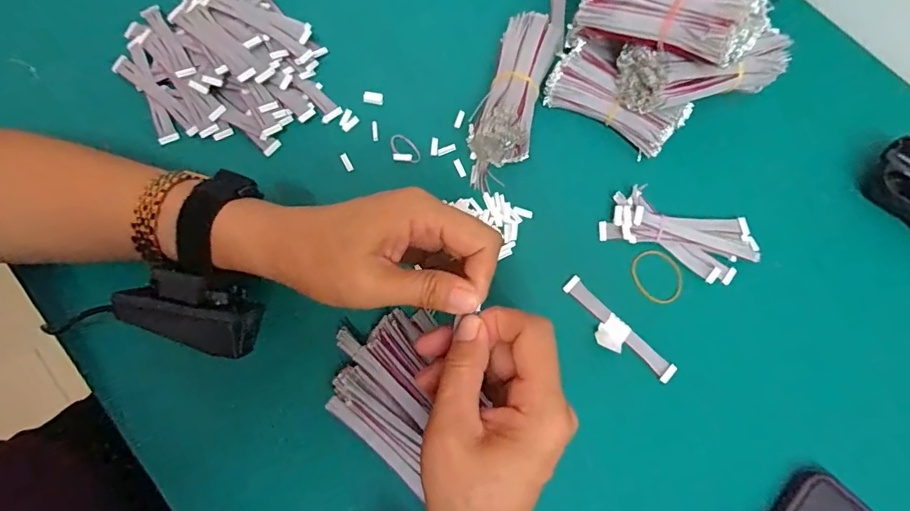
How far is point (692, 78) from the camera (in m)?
0.298
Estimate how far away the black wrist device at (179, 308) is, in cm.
25.4
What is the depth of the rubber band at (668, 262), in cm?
33.3
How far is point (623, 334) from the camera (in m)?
0.312
